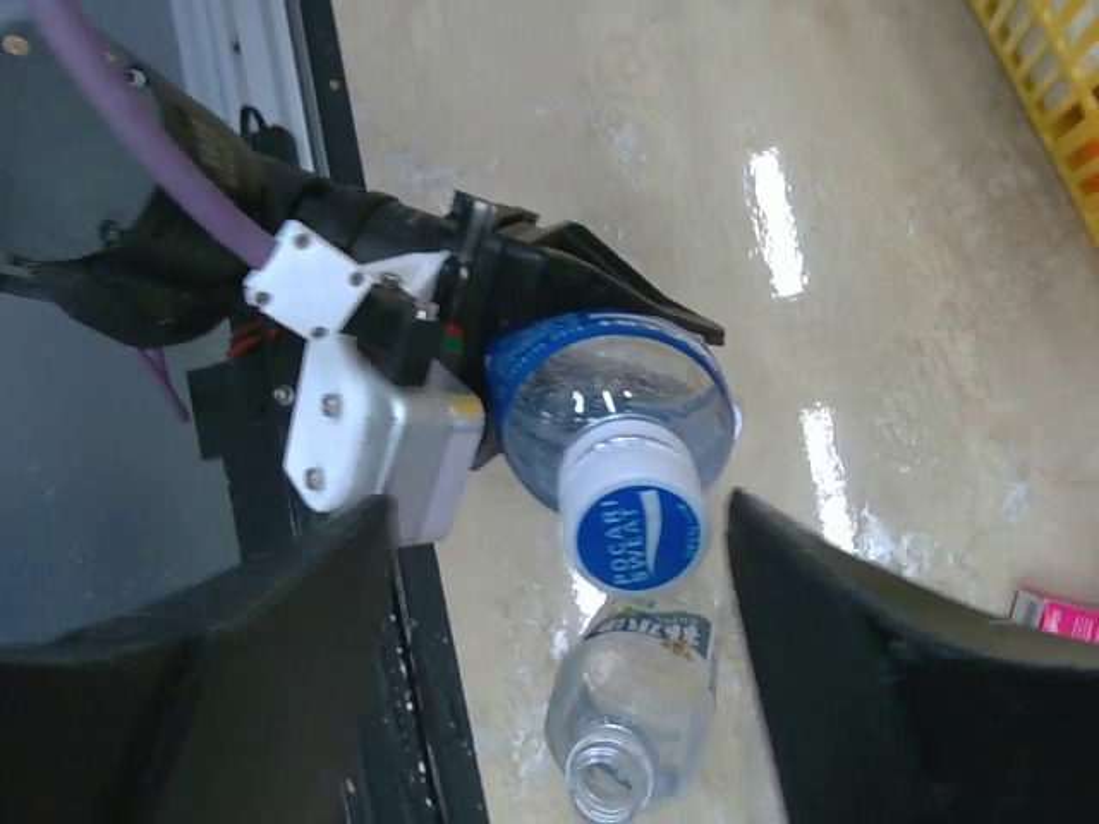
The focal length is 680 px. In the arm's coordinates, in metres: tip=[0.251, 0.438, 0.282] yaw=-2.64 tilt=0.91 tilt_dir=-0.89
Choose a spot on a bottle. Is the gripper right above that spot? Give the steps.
Bottle: at (615, 412)
Where the gripper would land: (556, 503)
Gap right in the picture ~ 0.012 m
Gap up in the picture ~ 0.021 m
Picture right, in the arm's axes = (cos(yaw), sin(yaw)) = (cos(-2.64), sin(-2.64)) = (-0.877, -0.481)
Picture up, in the arm's axes = (-sin(yaw), cos(yaw)) = (0.481, -0.877)
Move = gap right * picture right + gap up * picture up = 0.012 * (-0.877, -0.481) + 0.021 * (0.481, -0.877) = (0.000, -0.024) m
Target = tip + move = (0.251, 0.438) + (0.000, -0.024) = (0.251, 0.414) m
Length of the move = sqrt(0.000**2 + (-0.024)**2) = 0.024 m
Lined up (within 0.02 m)? 0.024 >= 0.02, so no
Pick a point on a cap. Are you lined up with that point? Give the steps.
Cap: at (631, 498)
Where the gripper would land: (556, 503)
Gap right in the picture ~ 0.018 m
Gap up in the picture ~ 0.003 m
Picture right, in the arm's axes = (cos(yaw), sin(yaw)) = (cos(-2.64), sin(-2.64)) = (-0.877, -0.481)
Picture up, in the arm's axes = (-sin(yaw), cos(yaw)) = (0.481, -0.877)
Move = gap right * picture right + gap up * picture up = 0.018 * (-0.877, -0.481) + 0.003 * (0.481, -0.877) = (-0.014, -0.011) m
Target = tip + move = (0.251, 0.438) + (-0.014, -0.011) = (0.237, 0.427) m
Length of the move = sqrt((-0.014)**2 + (-0.011)**2) = 0.018 m
Lined up (within 0.02 m)? 0.018 < 0.02, so yes
